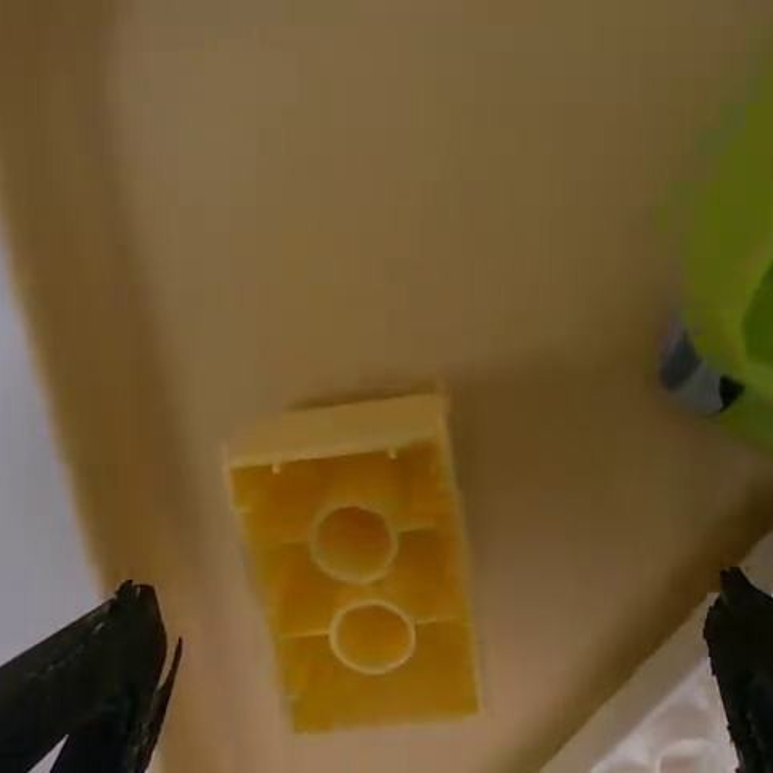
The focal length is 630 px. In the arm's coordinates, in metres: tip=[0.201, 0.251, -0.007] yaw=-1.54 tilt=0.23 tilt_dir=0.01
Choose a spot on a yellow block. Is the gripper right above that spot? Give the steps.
Yellow block: pixel (355, 556)
Spot straight below the gripper: (427, 598)
Gap right in the picture ≈ -0.012 m
Gap up in the picture ≈ 0.007 m
Picture right, in the arm's axes = (cos(yaw), sin(yaw)) = (cos(-1.54), sin(-1.54)) = (0.031, -1.000)
Picture up, in the arm's axes = (-sin(yaw), cos(yaw)) = (1.000, 0.031)
Move = gap right × picture right + gap up × picture up = -0.012 × (0.031, -1.000) + 0.007 × (1.000, 0.031) = (0.007, 0.012) m
New position = tip + move = (0.201, 0.251) + (0.007, 0.012) = (0.208, 0.263) m
Length of the move = √(0.007² + 0.012²) = 0.014 m
Lined up (within 0.02 m)? 0.014 < 0.02, so yes
